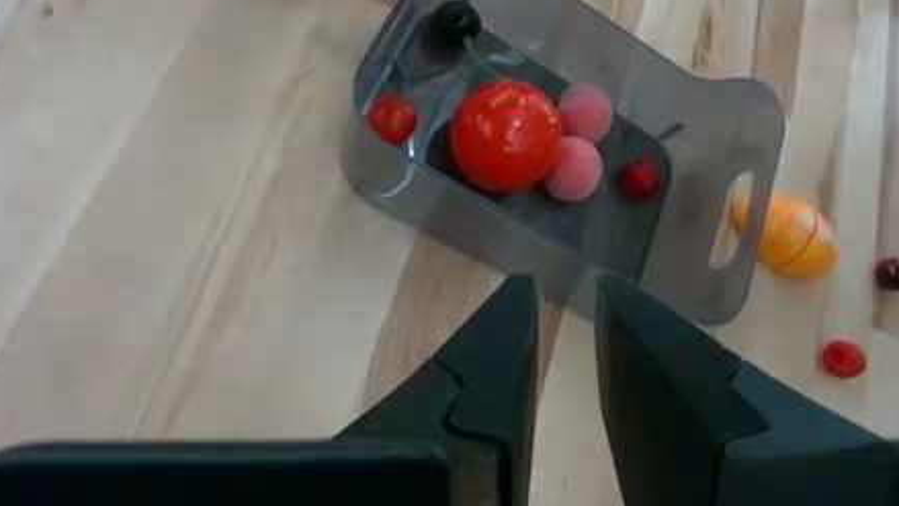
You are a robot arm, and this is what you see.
[request] Which is nearer to the camera, would you say: the small red cherry at (x=637, y=177) or the red ball at (x=504, y=134)?
[reply] The red ball is the nearer one.
[request] How much jaw opening does the red ball at (x=504, y=134) require, in mm?
[reply] Just about 54 mm.
